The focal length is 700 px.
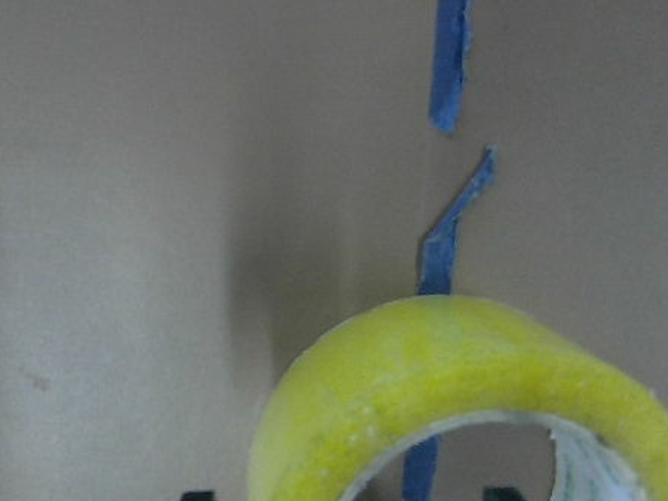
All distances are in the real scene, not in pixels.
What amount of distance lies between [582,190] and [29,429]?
16.8 centimetres

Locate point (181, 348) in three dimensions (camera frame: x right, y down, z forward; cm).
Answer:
(-4.2, 2.7, 19.1)

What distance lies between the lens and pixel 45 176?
0.179 metres

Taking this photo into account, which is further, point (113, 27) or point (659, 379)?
point (659, 379)

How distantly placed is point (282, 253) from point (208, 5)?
6.7 centimetres

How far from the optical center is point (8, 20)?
17.2 cm

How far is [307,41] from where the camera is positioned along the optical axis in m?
0.182

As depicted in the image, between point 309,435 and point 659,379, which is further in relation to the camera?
point 659,379

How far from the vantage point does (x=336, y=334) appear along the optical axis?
0.191m

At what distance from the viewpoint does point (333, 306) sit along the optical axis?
195mm

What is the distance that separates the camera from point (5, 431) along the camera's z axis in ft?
0.618

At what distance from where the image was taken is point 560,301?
203 mm

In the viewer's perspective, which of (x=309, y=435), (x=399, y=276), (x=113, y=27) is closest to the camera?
(x=309, y=435)

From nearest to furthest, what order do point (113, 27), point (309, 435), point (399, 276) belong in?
point (309, 435) < point (113, 27) < point (399, 276)

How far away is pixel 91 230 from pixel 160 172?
0.96 inches

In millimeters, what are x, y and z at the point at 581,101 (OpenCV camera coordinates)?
(67, -40, 194)

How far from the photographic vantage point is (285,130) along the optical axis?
0.185 meters

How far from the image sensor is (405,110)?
0.189 m

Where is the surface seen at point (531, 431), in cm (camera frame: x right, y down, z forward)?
(5.9, 5.4, 21.0)

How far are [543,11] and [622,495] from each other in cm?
12.4

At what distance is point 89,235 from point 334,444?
0.283 ft

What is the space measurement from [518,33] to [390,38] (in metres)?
0.034
